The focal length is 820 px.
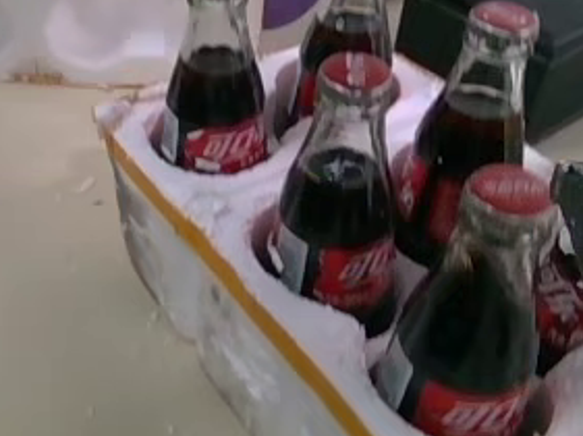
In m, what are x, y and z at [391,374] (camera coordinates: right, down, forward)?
(0.033, 0.053, 0.293)

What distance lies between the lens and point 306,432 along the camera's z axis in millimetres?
327

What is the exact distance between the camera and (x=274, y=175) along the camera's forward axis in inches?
14.50

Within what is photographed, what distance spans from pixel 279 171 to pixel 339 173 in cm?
6.9

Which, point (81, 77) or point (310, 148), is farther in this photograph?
point (81, 77)

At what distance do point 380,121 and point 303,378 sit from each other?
9.7 cm

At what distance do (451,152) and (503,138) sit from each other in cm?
2.0

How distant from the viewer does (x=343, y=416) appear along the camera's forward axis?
292mm

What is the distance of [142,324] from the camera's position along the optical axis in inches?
17.00

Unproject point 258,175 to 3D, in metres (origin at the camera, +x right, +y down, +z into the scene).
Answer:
(-0.015, -0.019, 0.368)

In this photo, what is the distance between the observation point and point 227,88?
14.33 inches

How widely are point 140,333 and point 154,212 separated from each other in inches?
3.33

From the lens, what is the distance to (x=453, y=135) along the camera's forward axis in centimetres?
34.2

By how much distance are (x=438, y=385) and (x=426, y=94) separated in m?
0.160

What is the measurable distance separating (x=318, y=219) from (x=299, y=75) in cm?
12.6

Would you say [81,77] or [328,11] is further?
[81,77]

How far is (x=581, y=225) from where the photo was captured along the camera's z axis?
0.103 m

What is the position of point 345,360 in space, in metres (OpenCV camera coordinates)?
(0.018, 0.049, 0.296)

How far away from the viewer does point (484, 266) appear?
26.0 cm

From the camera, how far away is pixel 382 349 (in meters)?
0.317
